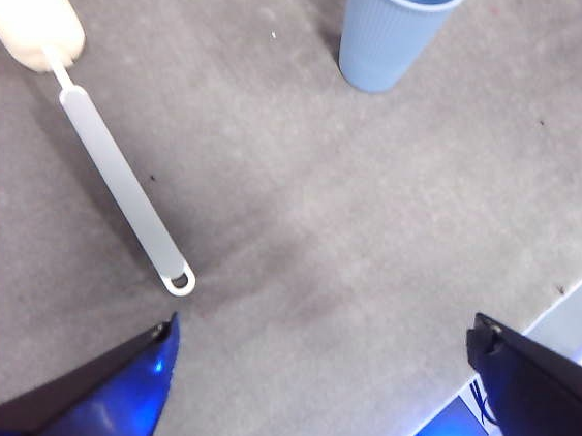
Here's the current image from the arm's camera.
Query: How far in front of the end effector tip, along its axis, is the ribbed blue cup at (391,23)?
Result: 23.9cm or so.
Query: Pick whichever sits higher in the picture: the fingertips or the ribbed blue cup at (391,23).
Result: The ribbed blue cup at (391,23) is higher in the picture.
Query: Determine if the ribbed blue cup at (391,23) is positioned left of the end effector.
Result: Nope.
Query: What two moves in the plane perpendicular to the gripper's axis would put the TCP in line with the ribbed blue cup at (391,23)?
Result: You'd move 4.5cm to the right and 9.6cm up.
